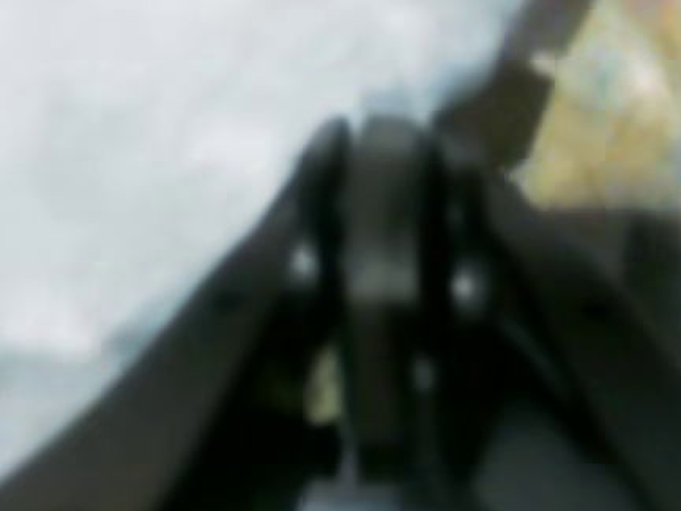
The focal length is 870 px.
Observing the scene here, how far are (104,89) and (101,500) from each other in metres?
0.120

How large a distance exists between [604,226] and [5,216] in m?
0.125

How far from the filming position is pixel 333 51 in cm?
16.4

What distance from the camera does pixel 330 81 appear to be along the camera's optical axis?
0.165 metres

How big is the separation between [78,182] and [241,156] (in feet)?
0.107

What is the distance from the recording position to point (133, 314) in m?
0.171

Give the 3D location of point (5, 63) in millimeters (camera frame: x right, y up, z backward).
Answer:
(-64, 37, -170)

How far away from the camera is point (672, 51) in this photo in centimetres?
18.3

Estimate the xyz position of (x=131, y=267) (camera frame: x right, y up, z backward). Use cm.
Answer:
(-4.0, -0.2, -17.2)

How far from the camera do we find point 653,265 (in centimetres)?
18.9

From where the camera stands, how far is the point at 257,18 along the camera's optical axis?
6.50 inches

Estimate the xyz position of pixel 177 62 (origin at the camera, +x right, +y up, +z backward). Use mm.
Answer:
(-31, 37, -167)

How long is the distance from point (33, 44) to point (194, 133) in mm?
35

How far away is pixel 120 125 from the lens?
0.558 feet

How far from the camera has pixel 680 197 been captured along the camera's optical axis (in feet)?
0.617

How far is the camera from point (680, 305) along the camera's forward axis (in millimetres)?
187
